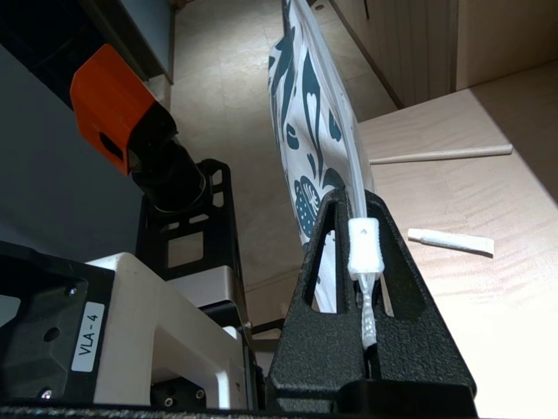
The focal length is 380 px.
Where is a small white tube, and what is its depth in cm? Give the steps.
Position in the image: (472, 244)
Edge pixels: (408, 233), (493, 247)
Size in pixels = √((493 − 408)² + (247 − 233)²) = 86 px
True size ≈ 7.6 cm
Distance = focal length × true size / size in pixels = 380 × 7.6 / 86 = 33.6 cm
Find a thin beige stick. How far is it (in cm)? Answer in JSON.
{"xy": [500, 150], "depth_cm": 39.2}
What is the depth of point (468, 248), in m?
0.34
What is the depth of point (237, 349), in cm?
45.2
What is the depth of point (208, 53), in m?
2.38
